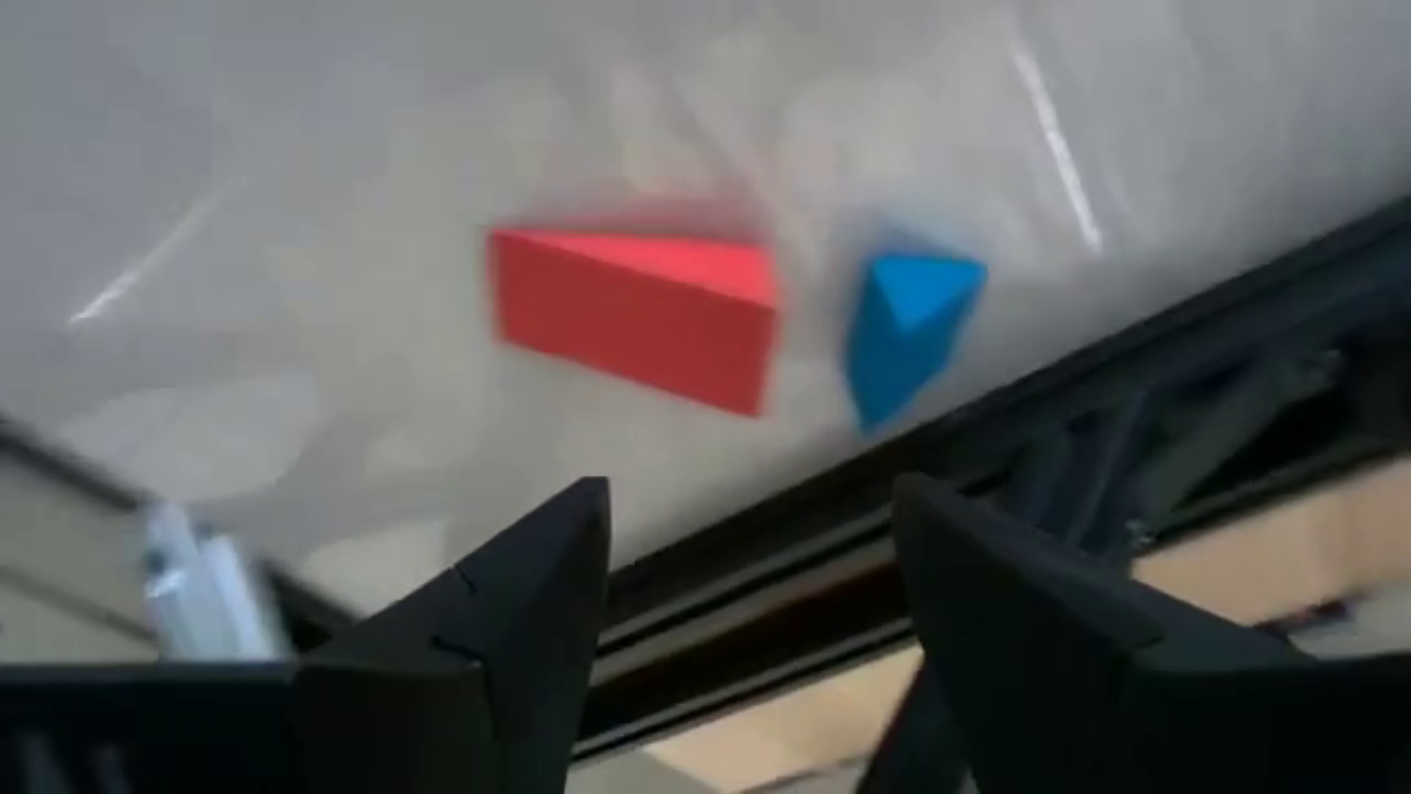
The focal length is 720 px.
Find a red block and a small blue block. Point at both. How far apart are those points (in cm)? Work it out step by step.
Red block: at (653, 307), depth ≈ 15.8 cm
Small blue block: at (918, 287), depth ≈ 15.8 cm
Difference in the image plane ≈ 5.9 cm
Depth difference = 15.8 − 15.8 = 0.0 cm
Total distance = √(difference in the image plane² + depth difference²) = √(5.9² + 0.0²) = 5.9 cm
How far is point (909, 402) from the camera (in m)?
0.190
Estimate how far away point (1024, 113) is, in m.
0.145
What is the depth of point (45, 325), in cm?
17.6
